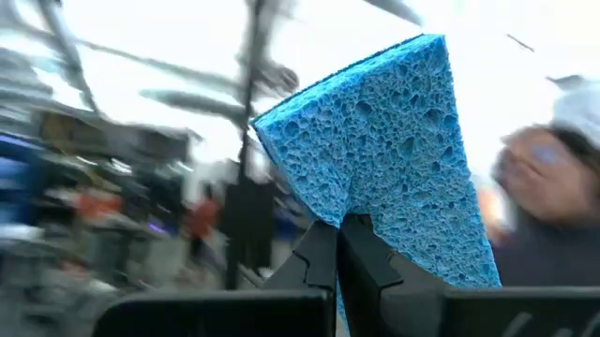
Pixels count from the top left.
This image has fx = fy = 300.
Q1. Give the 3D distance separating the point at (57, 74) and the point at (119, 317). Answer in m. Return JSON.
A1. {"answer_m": 3.83}

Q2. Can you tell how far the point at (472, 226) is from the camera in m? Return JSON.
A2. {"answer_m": 0.12}

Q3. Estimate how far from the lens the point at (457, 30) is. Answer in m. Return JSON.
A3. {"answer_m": 2.39}

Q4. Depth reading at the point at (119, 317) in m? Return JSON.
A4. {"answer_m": 0.04}

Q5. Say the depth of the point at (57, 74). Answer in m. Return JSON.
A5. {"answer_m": 2.91}

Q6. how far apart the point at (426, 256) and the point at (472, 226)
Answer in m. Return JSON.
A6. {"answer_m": 0.02}

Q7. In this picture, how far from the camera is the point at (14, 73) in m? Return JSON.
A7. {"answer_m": 2.76}

